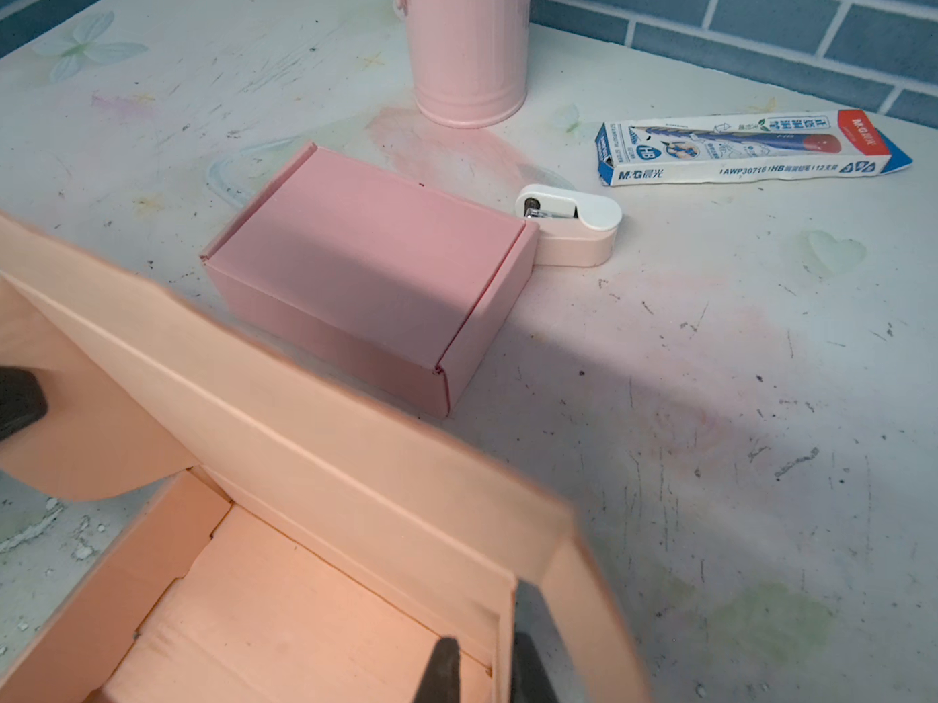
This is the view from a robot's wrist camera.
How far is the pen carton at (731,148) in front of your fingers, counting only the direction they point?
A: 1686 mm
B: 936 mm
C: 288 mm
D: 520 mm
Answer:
C
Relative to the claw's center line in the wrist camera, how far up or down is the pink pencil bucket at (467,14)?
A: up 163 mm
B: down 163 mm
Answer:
A
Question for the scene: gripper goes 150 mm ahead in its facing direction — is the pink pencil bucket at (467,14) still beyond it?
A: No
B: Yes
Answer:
B
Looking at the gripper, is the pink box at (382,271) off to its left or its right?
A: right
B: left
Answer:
B
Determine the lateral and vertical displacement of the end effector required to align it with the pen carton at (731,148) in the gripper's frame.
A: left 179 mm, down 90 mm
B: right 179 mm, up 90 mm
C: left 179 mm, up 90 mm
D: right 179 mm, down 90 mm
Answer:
B
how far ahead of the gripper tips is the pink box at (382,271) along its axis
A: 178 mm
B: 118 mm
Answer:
A
